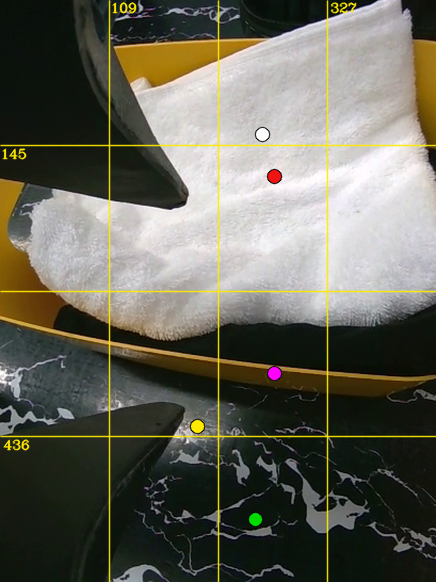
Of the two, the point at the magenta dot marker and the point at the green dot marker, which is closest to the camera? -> The point at the magenta dot marker is closer.
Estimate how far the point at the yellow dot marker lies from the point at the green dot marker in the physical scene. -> It's about 2.9 in.
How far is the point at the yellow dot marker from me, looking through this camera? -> Depth: 11.8 in.
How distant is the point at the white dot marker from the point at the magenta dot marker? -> Somewhere around 6.7 in.
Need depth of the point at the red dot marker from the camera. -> I'd say 11.6 in.
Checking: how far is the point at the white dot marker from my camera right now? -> Around 11.4 in.
